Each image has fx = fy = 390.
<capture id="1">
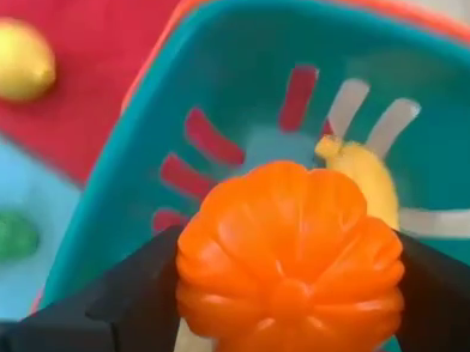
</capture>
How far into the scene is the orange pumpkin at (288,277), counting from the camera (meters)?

Around 0.082 m

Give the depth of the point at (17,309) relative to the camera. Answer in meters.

Around 0.225 m

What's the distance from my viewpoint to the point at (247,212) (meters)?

Around 0.087 m

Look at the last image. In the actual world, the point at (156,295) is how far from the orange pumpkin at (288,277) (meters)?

Around 0.028 m

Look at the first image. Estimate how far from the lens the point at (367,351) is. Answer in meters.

Around 0.084 m

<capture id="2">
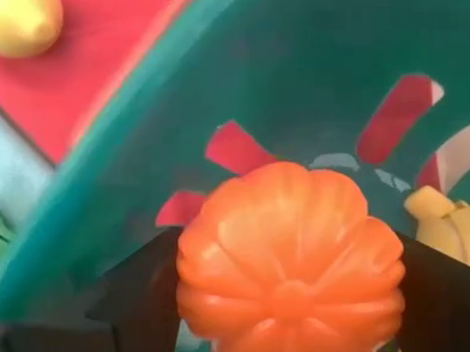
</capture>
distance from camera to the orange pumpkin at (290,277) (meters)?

Around 0.082 m

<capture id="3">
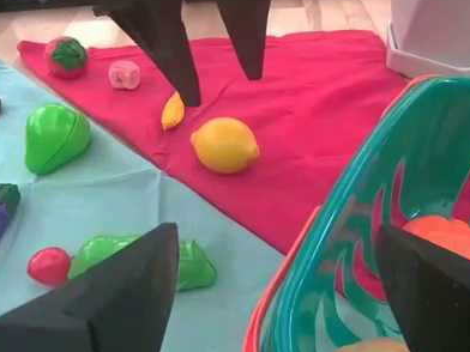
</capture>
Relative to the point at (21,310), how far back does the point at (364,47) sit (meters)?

Around 0.372 m

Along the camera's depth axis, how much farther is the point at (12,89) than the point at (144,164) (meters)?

Around 0.106 m

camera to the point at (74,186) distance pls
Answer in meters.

Around 0.316 m

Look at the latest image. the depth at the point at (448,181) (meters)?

Around 0.260 m

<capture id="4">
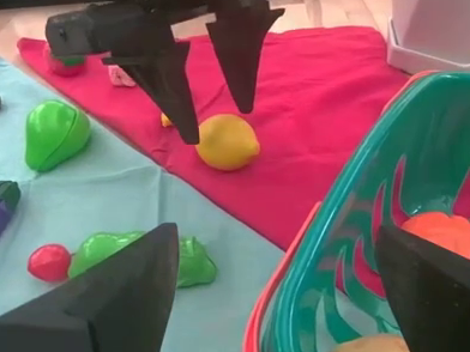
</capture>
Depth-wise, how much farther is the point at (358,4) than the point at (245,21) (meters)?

Around 0.234 m

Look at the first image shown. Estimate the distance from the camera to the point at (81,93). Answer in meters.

Around 0.247 m

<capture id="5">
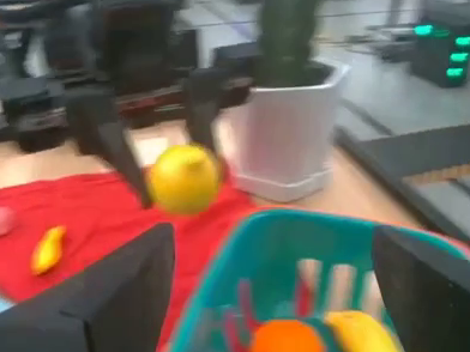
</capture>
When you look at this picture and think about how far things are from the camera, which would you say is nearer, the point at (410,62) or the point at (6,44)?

The point at (6,44)

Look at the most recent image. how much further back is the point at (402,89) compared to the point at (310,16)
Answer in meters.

Around 2.724 m

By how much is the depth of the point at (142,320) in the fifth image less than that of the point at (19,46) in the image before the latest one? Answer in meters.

0.404 m

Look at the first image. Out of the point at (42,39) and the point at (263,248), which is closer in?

The point at (263,248)

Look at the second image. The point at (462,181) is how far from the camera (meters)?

Around 0.143 m

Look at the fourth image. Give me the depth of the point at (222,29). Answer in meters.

Around 0.295 m

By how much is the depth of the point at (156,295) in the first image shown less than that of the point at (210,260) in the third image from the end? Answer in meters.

0.171 m

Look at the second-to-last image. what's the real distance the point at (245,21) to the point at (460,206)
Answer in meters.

Around 0.197 m

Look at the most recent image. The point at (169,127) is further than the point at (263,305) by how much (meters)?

Around 0.332 m

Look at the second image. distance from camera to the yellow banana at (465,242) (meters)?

Around 0.126 m

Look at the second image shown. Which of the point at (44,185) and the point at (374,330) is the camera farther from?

The point at (44,185)

